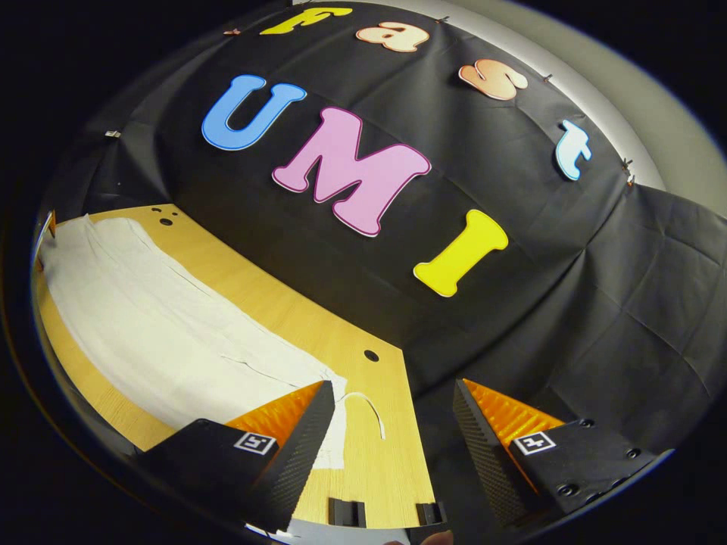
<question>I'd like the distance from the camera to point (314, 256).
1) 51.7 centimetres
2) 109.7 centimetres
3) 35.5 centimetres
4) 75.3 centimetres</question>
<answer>4</answer>
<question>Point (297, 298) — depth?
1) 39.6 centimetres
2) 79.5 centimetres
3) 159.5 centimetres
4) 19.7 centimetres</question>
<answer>2</answer>
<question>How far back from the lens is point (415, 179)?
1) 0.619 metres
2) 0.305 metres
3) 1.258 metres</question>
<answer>1</answer>
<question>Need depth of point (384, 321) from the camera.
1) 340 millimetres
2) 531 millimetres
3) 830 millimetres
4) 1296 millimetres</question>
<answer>3</answer>
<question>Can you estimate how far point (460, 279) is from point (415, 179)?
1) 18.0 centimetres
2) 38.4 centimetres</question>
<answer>2</answer>
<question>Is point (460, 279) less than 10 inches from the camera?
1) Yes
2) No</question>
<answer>2</answer>
